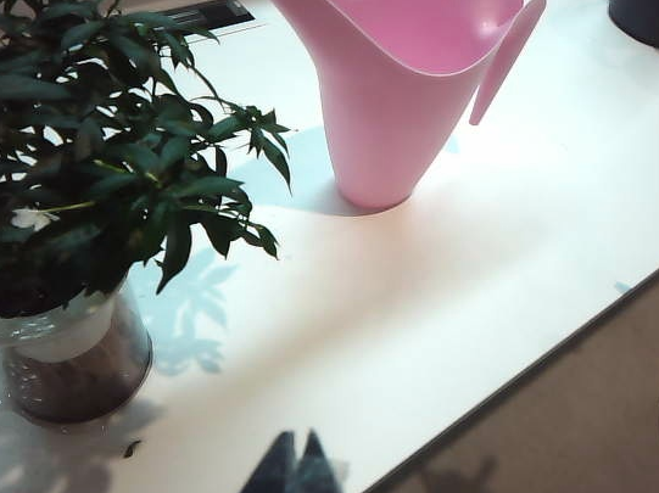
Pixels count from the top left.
Question: How far away from the viewer does the spot at pixel <96, 356> sit? Answer in a sentence.
Answer: The camera sees the spot at pixel <96, 356> at a depth of 38 cm.

Question: Say how much deeper the spot at pixel <250, 97> sits than the spot at pixel <454, 59>. Answer in a sentence.
Answer: The range offset of the spot at pixel <250, 97> beyond the spot at pixel <454, 59> is 16 cm.

Question: Which has the larger distance to the camera, the spot at pixel <644, 280> or the spot at pixel <523, 453>? Answer in a sentence.
Answer: Out of the spot at pixel <644, 280> and the spot at pixel <523, 453>, the one further from the camera is the spot at pixel <523, 453>.

